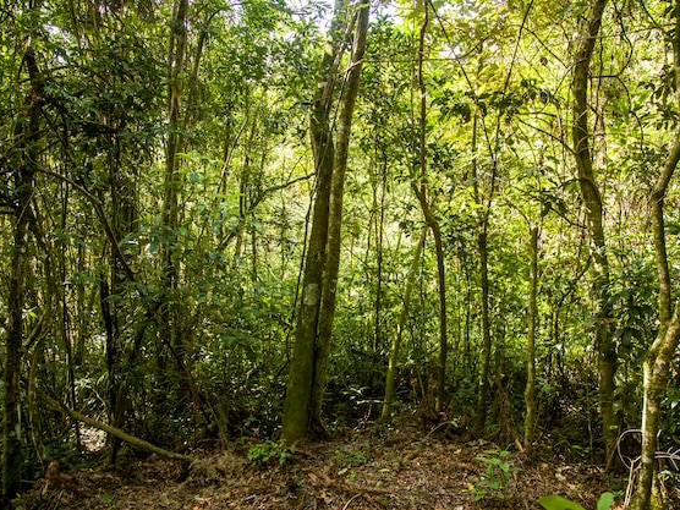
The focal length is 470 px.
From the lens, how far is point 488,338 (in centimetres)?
509

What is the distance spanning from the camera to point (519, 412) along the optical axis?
19.1 feet

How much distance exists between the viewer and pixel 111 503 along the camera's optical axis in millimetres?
4033

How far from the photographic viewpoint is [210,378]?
5.28 m

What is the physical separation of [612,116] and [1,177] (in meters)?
5.35

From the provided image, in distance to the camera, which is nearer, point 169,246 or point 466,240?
point 169,246

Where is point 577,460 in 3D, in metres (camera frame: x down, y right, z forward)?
(2.10, 2.43, 4.74)

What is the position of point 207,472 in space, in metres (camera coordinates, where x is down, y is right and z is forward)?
(2.01, -1.22, 4.35)

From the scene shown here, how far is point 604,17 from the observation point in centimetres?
464

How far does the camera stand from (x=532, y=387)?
14.5 ft

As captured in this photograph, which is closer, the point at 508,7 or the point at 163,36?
the point at 508,7

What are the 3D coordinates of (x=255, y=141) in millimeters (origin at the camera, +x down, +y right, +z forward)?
(-1763, -1314, 7288)

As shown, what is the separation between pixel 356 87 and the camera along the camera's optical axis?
5.06m

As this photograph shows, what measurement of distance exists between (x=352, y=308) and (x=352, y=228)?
1.24 m

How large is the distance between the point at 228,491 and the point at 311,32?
502 cm

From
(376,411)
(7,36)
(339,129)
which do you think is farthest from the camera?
(376,411)

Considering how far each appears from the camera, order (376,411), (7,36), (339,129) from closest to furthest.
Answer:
(7,36), (339,129), (376,411)

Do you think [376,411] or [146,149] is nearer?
[146,149]

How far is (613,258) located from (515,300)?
49.1 inches

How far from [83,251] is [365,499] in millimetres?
3691

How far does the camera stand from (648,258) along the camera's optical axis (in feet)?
12.7

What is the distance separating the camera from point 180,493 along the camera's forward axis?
4.21 metres

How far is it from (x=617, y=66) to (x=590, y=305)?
9.21ft
